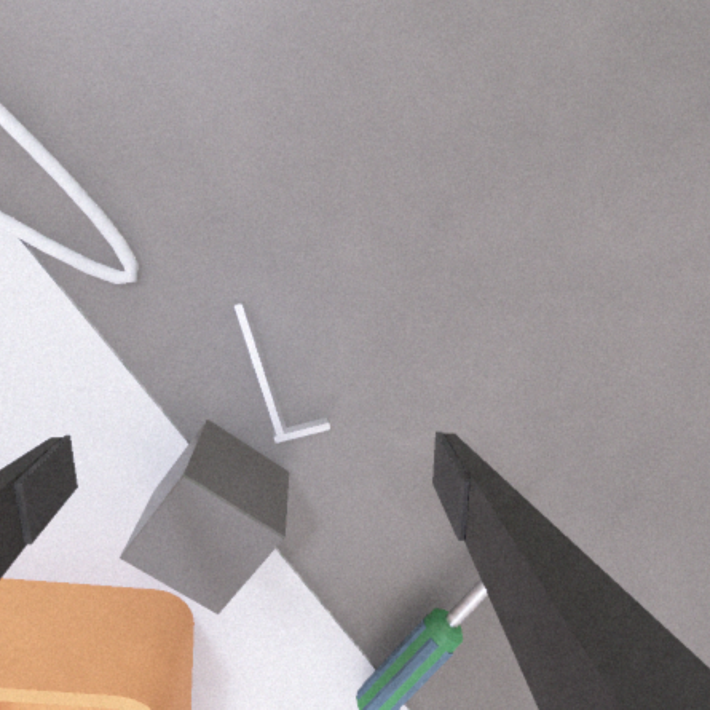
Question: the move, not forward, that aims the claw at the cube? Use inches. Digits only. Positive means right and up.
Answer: -1.0, -2.1

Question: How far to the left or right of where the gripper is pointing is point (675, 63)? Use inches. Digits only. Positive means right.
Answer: +6.8

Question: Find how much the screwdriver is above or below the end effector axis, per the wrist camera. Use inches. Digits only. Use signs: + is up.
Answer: -6.4

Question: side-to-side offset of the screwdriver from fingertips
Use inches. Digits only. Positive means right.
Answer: +3.0

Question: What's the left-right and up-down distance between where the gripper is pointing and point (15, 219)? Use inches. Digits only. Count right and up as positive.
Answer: -4.6, +2.6

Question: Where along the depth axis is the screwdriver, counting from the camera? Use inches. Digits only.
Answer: 10.3

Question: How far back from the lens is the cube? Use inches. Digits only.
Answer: 7.9

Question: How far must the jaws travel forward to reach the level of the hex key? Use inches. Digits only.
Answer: 3.6

